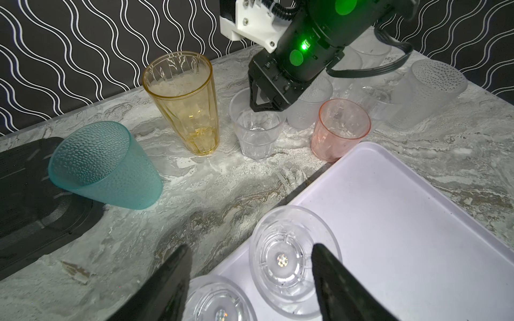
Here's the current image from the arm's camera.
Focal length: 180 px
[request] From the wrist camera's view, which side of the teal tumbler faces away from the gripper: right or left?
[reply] left
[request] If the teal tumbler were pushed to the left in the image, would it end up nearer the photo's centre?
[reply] no
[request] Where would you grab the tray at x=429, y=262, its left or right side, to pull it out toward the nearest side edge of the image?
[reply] right
